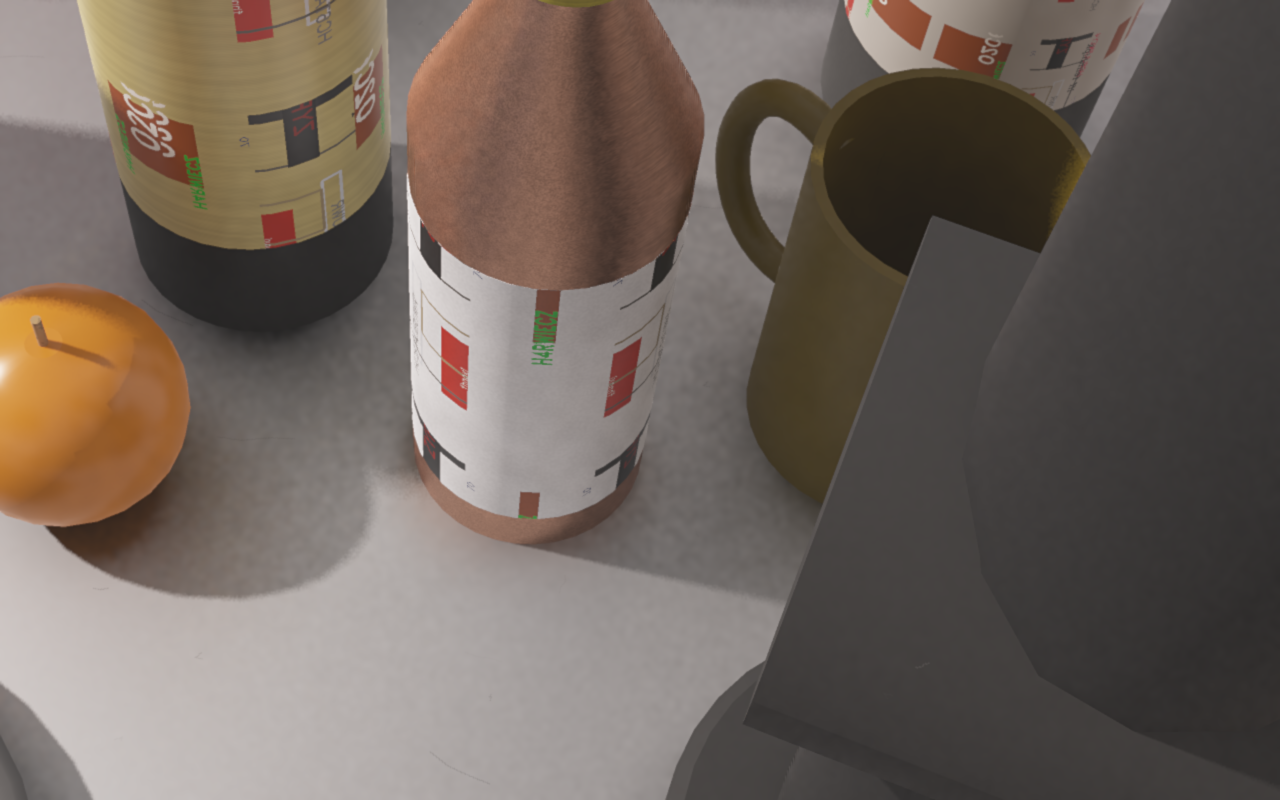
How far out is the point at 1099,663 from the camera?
0.240 m

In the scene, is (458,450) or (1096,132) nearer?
(458,450)

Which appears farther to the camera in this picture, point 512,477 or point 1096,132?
point 1096,132

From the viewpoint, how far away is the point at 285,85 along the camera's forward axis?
0.433 metres

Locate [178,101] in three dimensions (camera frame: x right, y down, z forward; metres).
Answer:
(-0.112, -0.072, 0.434)

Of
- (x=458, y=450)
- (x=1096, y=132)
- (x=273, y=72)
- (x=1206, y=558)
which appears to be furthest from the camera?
(x=1096, y=132)

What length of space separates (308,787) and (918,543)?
24.3 cm

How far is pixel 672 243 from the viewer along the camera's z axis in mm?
398

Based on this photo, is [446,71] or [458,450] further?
[458,450]

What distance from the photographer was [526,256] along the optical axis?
0.378m

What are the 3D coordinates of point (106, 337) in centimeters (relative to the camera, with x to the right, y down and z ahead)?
(-13.3, -1.6, 44.6)

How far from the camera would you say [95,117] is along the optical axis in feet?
1.812

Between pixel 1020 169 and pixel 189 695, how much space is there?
253 mm

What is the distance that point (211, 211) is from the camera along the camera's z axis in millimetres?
470

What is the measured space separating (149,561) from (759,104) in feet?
0.662

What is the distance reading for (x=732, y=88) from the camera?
58.4cm

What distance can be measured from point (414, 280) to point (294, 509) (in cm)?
9.8

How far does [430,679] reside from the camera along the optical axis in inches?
18.35

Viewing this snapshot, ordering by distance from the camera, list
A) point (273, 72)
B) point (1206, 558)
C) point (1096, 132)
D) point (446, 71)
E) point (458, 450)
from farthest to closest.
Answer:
point (1096, 132) → point (458, 450) → point (273, 72) → point (446, 71) → point (1206, 558)

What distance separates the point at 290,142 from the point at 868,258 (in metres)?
0.148

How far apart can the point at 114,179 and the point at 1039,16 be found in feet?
0.905

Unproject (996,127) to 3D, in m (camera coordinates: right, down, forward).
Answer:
(0.092, -0.070, 0.462)

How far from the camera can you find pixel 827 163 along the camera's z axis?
0.457 meters
